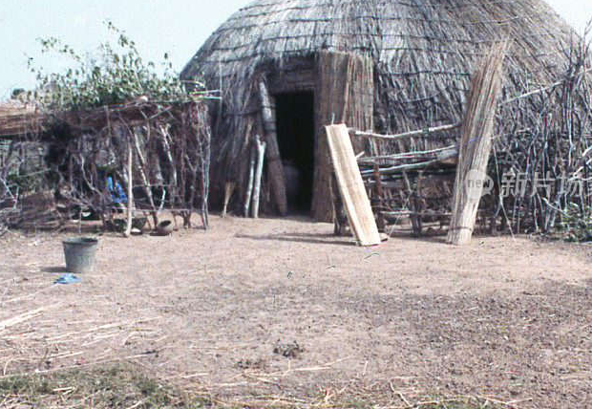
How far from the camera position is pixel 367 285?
17.8ft

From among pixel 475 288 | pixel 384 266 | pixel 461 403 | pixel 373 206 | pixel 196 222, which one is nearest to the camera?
pixel 461 403

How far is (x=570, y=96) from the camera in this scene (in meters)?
7.94

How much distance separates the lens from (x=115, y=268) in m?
6.24

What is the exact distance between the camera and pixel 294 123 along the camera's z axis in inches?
514

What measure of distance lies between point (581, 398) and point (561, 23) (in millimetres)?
10354

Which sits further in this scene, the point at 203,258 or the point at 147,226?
the point at 147,226

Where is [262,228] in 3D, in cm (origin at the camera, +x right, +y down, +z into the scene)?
(-46, 33, 903)

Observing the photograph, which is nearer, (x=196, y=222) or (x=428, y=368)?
(x=428, y=368)

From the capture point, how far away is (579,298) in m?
4.82

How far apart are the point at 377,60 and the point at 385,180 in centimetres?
231

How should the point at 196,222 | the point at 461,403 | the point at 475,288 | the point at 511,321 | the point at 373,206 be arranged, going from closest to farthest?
the point at 461,403, the point at 511,321, the point at 475,288, the point at 373,206, the point at 196,222

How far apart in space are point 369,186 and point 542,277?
307cm

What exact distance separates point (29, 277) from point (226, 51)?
6413mm

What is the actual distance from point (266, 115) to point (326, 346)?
690 cm

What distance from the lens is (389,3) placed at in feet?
34.9

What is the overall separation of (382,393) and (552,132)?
5.84 metres

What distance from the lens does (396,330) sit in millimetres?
4086

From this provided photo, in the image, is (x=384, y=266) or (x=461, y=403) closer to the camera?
(x=461, y=403)

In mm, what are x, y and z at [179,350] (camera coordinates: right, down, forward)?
(-646, 810, 3708)

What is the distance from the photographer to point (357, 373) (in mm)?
3351

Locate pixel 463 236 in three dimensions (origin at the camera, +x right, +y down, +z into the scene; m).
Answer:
(1.93, 0.37, 7.62)

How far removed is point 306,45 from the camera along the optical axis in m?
10.1
